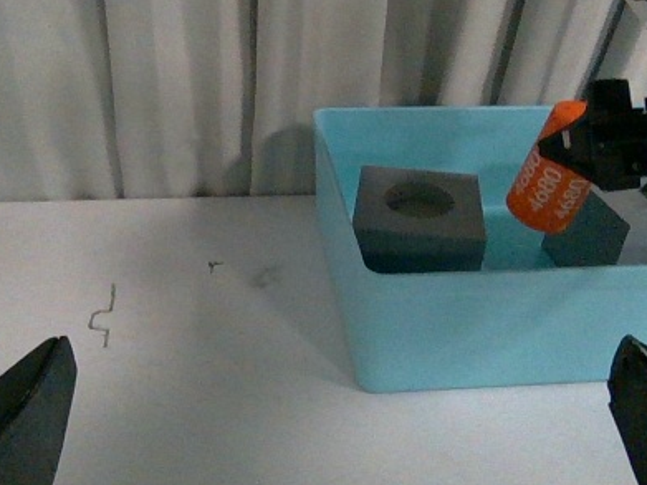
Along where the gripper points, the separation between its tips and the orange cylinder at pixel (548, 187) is two hundred sixty-four millimetres.
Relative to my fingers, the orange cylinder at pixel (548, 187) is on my right.
